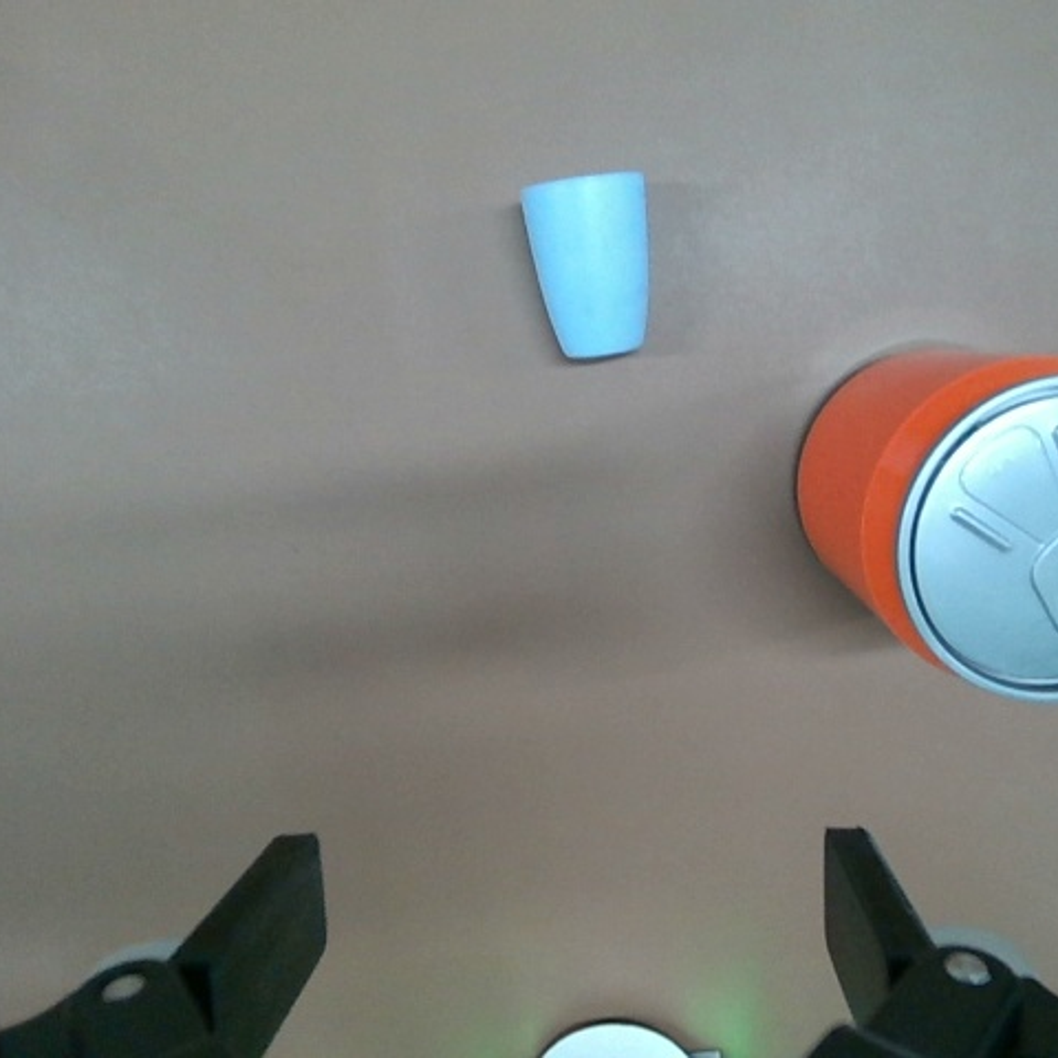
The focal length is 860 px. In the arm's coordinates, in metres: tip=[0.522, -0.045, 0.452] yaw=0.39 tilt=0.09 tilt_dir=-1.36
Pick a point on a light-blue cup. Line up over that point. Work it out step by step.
Light-blue cup: at (589, 241)
Spot straight below the gripper: (619, 484)
Error right in the picture: about -0.014 m
Error up in the picture: about 0.159 m
Picture right, in the arm's axes = (cos(yaw), sin(yaw)) = (cos(0.39), sin(0.39)) = (0.925, 0.380)
Picture up, in the arm's axes = (-sin(yaw), cos(yaw)) = (-0.380, 0.925)
Move = error right * picture right + error up * picture up = -0.014 * (0.925, 0.380) + 0.159 * (-0.380, 0.925) = (-0.073, 0.142) m
New position = tip + move = (0.522, -0.045) + (-0.073, 0.142) = (0.449, 0.097) m
Length of the move = sqrt((-0.073)^2 + 0.142^2) = 0.160 m
Lined up already (within 0.02 m)? 0.160 >= 0.02, so no
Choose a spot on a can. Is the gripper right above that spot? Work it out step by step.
Can: at (1026, 512)
Spot straight below the gripper: (619, 484)
Error right in the picture: about 0.199 m
Error up in the picture: about 0.014 m, after correcting for the viewing angle (in raw pixels, the point is below the landing spot)
Picture right, in the arm's axes = (cos(yaw), sin(yaw)) = (cos(0.39), sin(0.39)) = (0.925, 0.380)
Picture up, in the arm's axes = (-sin(yaw), cos(yaw)) = (-0.380, 0.925)
Move = error right * picture right + error up * picture up = 0.199 * (0.925, 0.380) + 0.014 * (-0.380, 0.925) = (0.179, 0.089) m
New position = tip + move = (0.522, -0.045) + (0.179, 0.089) = (0.701, 0.044) m
Length of the move = sqrt(0.179^2 + 0.089^2) = 0.200 m
Lined up (within 0.02 m)? 0.200 >= 0.02, so no
